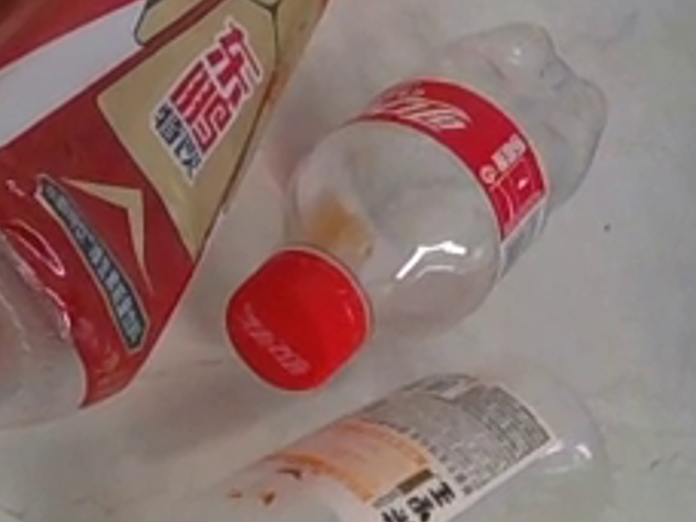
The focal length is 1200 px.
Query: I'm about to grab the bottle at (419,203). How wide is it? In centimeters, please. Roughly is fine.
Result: roughly 6 centimetres
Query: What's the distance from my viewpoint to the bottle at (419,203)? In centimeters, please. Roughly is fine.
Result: roughly 30 centimetres
